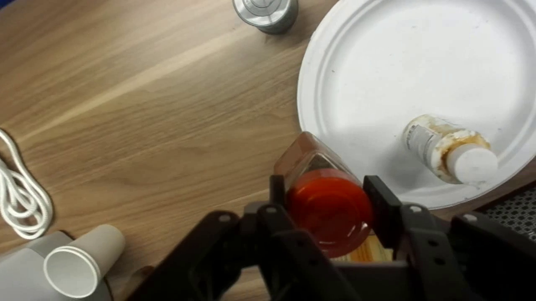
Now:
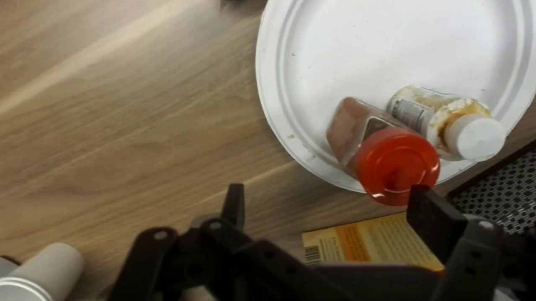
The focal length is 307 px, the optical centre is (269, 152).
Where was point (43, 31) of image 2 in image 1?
[122, 50]
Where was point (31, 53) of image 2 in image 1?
[110, 67]
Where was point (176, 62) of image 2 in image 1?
[223, 82]
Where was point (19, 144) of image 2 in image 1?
[90, 139]
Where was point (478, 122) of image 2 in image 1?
[475, 151]
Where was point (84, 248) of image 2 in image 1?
[127, 231]
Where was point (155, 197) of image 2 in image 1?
[193, 194]
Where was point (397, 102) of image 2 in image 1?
[413, 126]
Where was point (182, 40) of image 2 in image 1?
[231, 65]
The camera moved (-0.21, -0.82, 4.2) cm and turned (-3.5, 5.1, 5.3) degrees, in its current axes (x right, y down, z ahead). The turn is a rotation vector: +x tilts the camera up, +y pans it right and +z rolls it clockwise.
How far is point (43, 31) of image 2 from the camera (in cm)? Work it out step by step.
Same point in image 1: (122, 50)
Lens distortion: small
With the camera's turn undone = (122, 50) rotated by (3.5, -5.1, -5.3) degrees = (73, 39)
Disparity in x = 73 − 43 = 30 px
Pixels from centre = 73 − 269 = -196 px
Depth = (focal length × move right − pixels from centre × move ahead) ÷ disparity = (307 × (-0.21) − (-196) × 4.2) ÷ 30 = (-64.47 − (-823.2)) ÷ 30 = 758.73 ÷ 30 = 25.3 cm
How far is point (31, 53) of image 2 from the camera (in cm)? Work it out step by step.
Same point in image 1: (110, 67)
Lens distortion: small
With the camera's turn undone = (110, 67) rotated by (3.5, -5.1, -5.3) degrees = (61, 59)
Disparity in x = 61 − 31 = 30 px
Pixels from centre = 61 − 269 = -208 px
Depth = (focal length × move right − pixels from centre × move ahead) ÷ disparity = (307 × (-0.21) − (-208) × 4.2) ÷ 30 = (-64.47 − (-873.6)) ÷ 30 = 809.13 ÷ 30 = 27.0 cm
